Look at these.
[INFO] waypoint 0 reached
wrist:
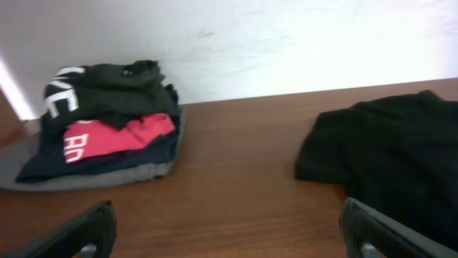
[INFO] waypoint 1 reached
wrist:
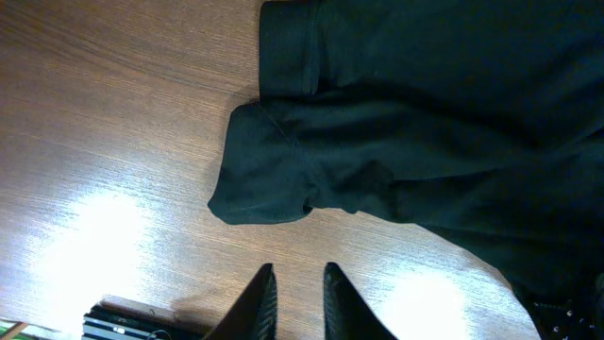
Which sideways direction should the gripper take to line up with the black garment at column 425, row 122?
right
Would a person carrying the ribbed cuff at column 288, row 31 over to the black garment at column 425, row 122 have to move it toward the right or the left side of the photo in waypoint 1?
right
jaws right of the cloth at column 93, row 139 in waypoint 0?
yep
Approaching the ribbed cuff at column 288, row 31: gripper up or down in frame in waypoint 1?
up
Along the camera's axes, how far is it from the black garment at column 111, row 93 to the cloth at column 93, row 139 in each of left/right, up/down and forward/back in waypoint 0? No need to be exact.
left 0.02 m, down 0.07 m and back 0.02 m
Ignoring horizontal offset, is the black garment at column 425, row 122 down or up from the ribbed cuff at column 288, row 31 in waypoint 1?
down
